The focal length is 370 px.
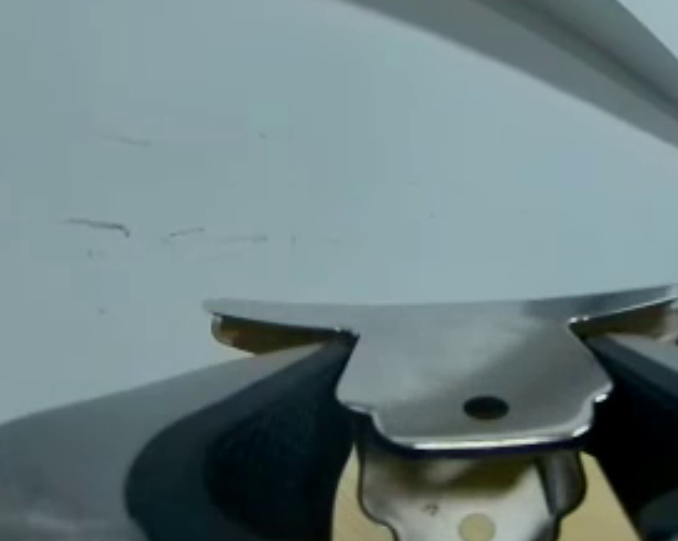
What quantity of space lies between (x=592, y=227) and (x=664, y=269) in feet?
1.897

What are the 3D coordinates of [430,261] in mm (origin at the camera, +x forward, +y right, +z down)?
(609, 146, -10)

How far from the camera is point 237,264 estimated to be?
0.499 metres

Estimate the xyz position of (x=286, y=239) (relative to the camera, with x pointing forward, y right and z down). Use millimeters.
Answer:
(514, -69, -39)

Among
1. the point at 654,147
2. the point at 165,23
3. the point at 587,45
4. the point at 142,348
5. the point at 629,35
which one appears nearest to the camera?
the point at 165,23

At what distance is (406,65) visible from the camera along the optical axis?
50.0 centimetres

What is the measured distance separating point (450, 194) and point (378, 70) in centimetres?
23.5

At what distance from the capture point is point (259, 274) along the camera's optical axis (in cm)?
51.3

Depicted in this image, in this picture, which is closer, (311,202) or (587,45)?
(311,202)

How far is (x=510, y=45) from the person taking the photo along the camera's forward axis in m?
0.556

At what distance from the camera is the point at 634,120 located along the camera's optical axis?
77.8cm

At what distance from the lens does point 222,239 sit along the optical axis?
0.484 meters

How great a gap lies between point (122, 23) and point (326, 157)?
301mm

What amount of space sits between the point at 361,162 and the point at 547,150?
426mm

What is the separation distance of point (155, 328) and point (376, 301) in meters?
0.300

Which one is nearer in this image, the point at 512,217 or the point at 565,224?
the point at 512,217

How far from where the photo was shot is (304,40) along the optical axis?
0.441 m

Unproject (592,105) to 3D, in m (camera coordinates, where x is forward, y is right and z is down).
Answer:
(0.687, 0.590, -0.367)

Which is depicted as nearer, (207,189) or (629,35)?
(207,189)

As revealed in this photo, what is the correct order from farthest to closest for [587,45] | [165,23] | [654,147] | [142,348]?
[654,147] > [587,45] > [142,348] > [165,23]

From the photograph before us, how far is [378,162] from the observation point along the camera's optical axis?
53.1cm

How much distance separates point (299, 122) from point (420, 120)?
7.59 inches

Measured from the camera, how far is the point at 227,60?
0.420 m
